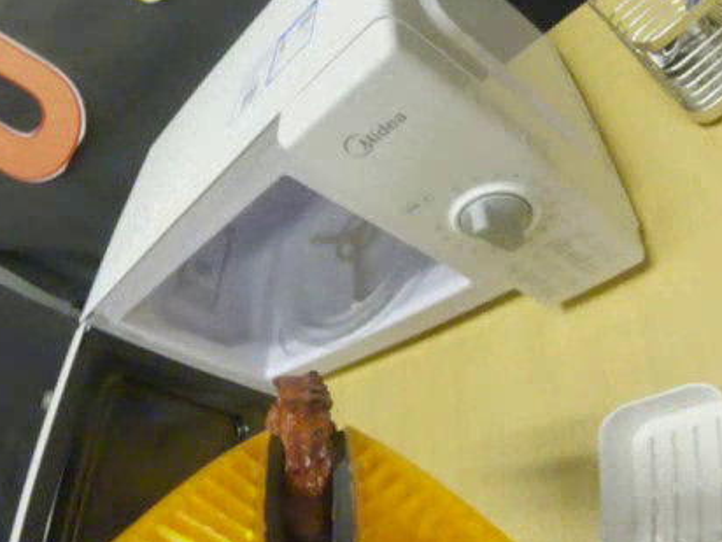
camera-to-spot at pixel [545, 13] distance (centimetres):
61
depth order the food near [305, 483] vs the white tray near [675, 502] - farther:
white tray
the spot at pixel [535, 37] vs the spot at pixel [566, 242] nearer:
spot at pixel [566, 242]
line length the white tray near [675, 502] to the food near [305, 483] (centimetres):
24
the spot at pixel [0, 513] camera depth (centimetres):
89
